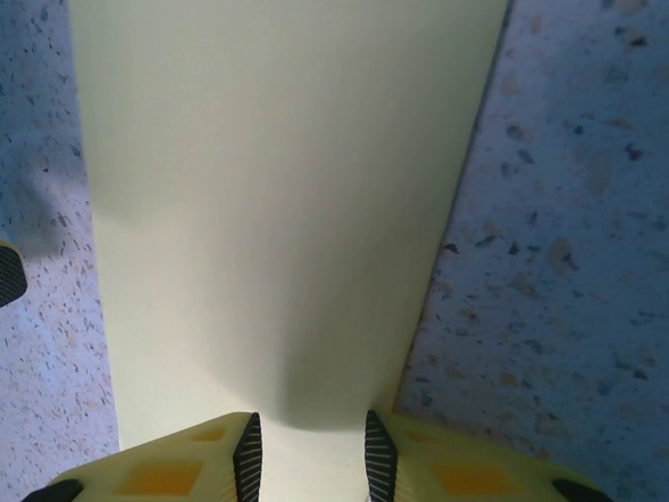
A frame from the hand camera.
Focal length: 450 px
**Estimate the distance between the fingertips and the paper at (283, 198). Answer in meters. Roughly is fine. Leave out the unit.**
0.05

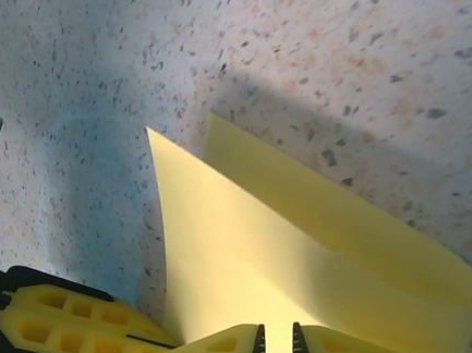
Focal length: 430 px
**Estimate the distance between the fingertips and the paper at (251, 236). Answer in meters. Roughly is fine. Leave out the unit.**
0.04

